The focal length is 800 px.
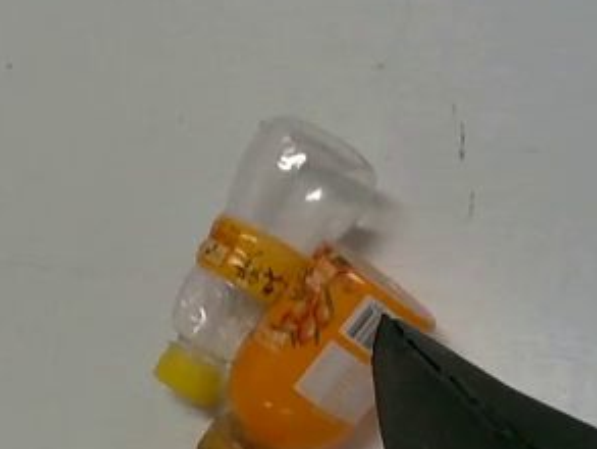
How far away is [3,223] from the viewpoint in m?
0.49

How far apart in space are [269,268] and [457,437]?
0.894 ft

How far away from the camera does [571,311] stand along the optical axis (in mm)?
384

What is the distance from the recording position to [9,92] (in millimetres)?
538

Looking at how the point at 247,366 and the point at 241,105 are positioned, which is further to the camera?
the point at 241,105

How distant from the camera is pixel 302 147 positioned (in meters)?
0.38

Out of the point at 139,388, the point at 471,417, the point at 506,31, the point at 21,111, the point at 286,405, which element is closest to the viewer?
the point at 471,417

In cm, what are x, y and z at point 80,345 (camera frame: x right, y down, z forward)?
(-12.4, 6.9, 44.3)

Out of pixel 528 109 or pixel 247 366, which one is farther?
pixel 528 109

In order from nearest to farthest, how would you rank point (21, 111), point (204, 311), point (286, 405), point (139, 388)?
point (286, 405) < point (204, 311) < point (139, 388) < point (21, 111)

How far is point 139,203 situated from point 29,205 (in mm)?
79

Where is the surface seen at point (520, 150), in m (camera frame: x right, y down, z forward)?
(0.111, -0.037, 0.424)

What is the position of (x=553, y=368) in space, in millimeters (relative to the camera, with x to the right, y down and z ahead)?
(113, 65, 375)

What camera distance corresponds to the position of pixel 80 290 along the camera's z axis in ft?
1.50

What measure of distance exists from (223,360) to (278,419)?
0.183 ft

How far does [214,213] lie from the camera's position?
455 millimetres

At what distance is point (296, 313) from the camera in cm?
34.3

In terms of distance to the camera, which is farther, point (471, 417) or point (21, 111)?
point (21, 111)

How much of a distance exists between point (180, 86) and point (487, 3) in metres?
0.19

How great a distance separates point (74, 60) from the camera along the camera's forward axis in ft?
1.75

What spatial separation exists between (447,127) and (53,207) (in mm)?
239

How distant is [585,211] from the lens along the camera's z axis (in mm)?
402

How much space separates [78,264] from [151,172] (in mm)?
71
